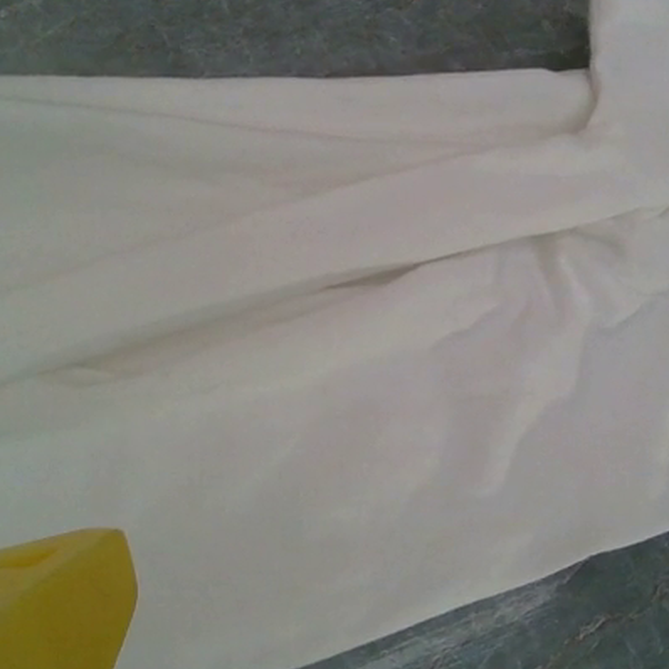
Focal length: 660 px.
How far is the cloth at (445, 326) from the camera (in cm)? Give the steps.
Physical size ≈ 20.2 cm
Endpoints: (408, 78), (487, 596)
Size in the image = √((487 − 408)² + (596 − 78)²) = 524 px
Depth = focal length × physical size ÷ size in the image = 660 × 20.2 ÷ 524 = 25.4 cm
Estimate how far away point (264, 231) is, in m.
0.23
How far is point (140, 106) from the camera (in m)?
0.23
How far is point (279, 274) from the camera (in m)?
0.23
